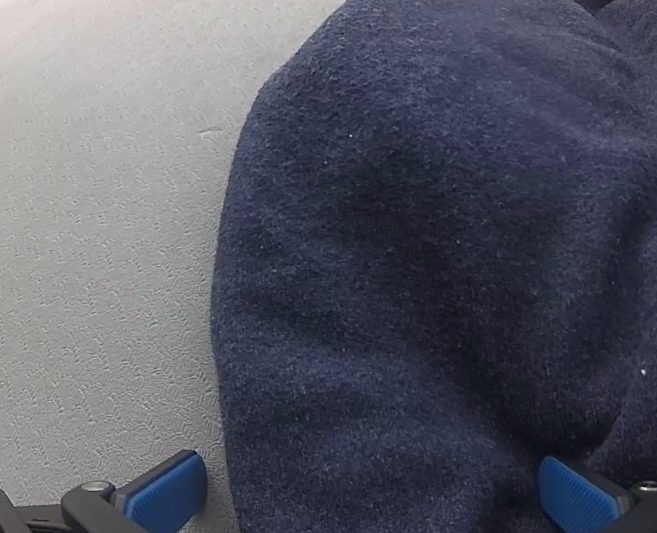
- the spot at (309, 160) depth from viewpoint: 5.7 in
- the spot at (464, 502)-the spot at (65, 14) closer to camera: the spot at (464, 502)
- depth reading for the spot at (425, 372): 5.0 in
